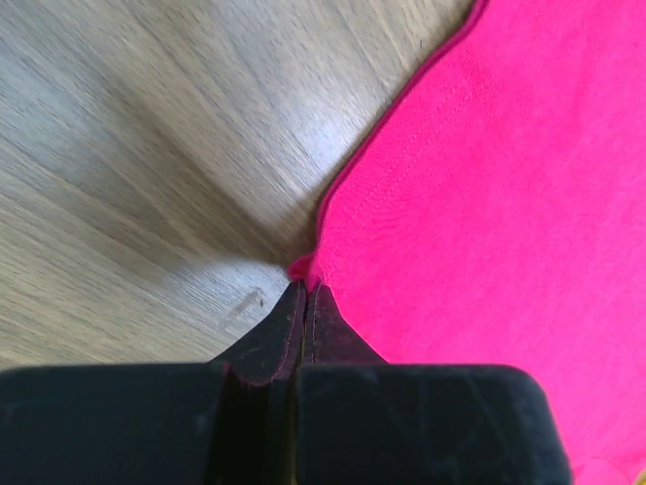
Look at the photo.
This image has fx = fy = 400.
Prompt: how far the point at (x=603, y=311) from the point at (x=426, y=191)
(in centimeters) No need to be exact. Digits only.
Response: 19

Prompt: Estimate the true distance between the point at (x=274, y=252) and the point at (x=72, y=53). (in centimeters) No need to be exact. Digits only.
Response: 9

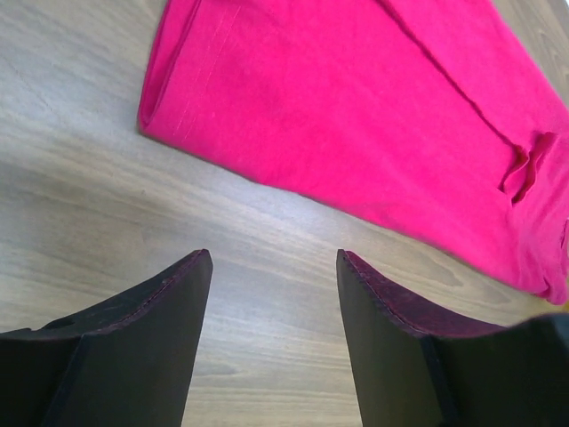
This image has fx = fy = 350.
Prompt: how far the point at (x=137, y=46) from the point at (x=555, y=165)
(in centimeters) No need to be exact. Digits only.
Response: 54

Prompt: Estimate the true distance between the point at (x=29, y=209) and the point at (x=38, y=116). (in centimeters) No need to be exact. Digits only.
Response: 5

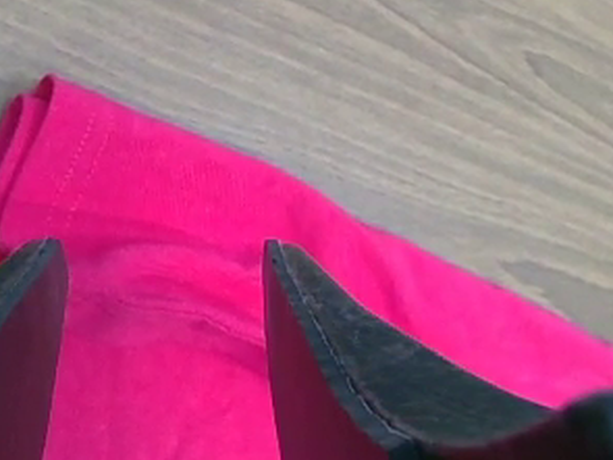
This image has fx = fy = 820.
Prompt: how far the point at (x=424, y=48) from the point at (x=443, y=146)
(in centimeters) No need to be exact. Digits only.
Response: 4

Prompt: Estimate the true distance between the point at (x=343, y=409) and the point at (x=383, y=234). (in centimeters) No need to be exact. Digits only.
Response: 24

